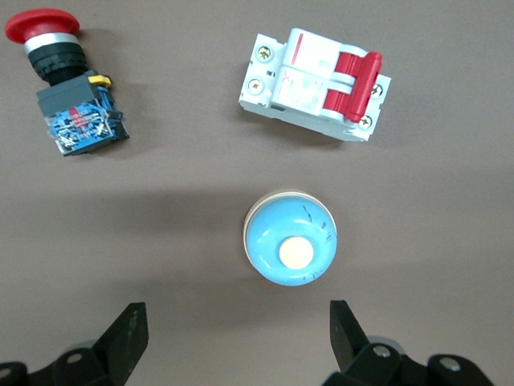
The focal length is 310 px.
Operator: how far do I still have to push forward to be even with the red-capped push button at (30, 23)
No need to be exact. Don't use digits.
Robot: Two centimetres
Operator: Need to align with the red-capped push button at (30, 23): what's my horizontal and vertical correction? No need to be exact. Don't use digits.
Robot: Left eleven centimetres and up fifteen centimetres
